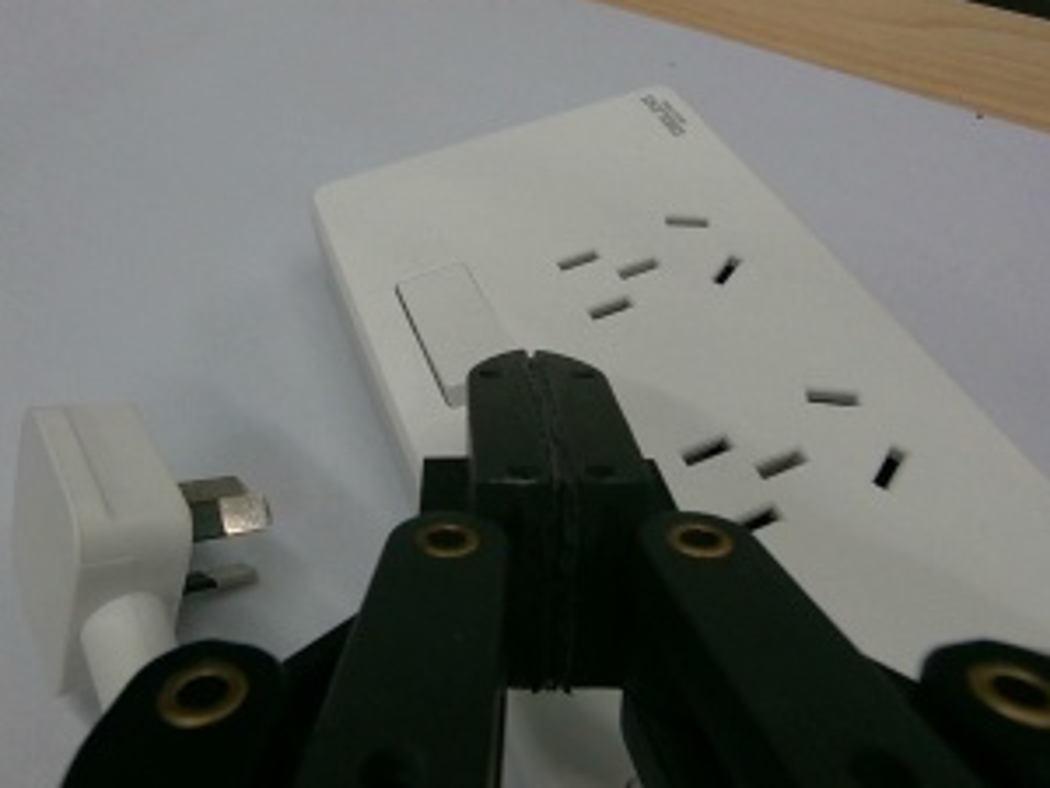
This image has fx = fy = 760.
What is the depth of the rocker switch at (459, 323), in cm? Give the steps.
Real span ≈ 1.5 cm
Edges: (422, 350), (488, 303)
Apparent span = √((488 − 422)² + (350 − 303)²) = 81 px
Depth = focal length × real span / apparent span = 760 × 1.5 / 81 = 14.1 cm
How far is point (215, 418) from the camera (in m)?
0.157
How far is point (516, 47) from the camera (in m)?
0.228
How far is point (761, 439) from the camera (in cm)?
11.7
